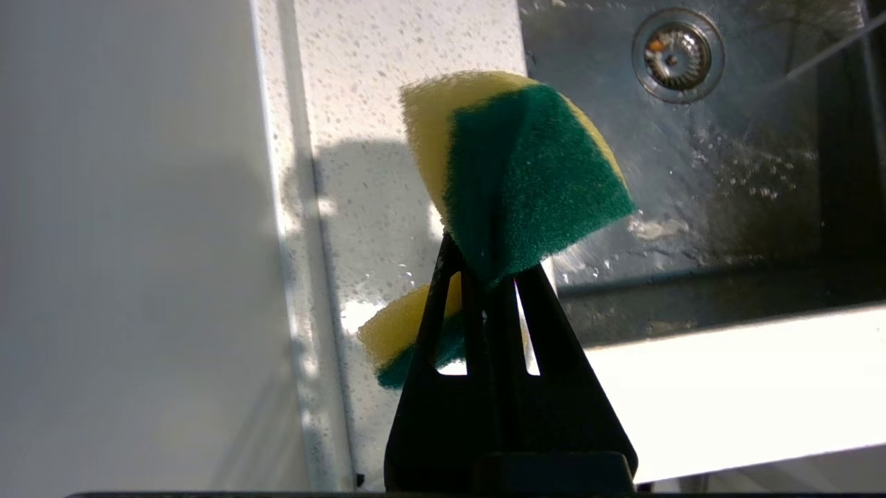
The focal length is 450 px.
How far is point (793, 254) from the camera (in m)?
0.557
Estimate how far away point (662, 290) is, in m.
0.543
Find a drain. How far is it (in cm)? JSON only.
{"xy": [678, 43], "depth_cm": 56.4}
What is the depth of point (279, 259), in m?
0.230
